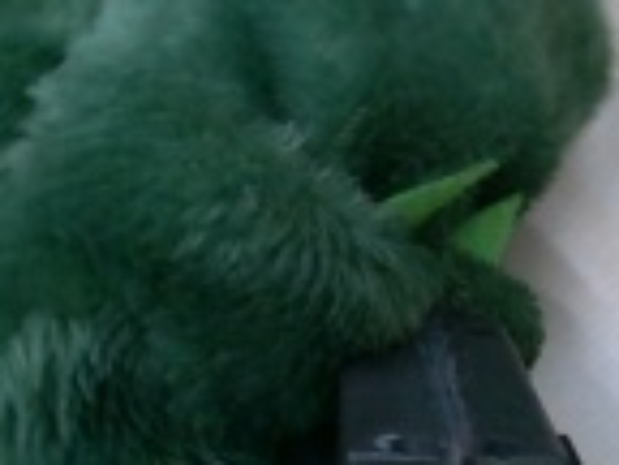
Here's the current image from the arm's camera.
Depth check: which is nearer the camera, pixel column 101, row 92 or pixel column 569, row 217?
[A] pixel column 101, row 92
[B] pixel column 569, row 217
A

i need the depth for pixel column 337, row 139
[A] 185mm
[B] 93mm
B

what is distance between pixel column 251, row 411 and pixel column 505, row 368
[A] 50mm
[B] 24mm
B

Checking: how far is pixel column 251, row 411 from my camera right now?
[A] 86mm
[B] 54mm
A

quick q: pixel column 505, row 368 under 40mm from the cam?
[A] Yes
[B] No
B

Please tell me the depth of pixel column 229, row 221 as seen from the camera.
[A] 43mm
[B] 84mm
B

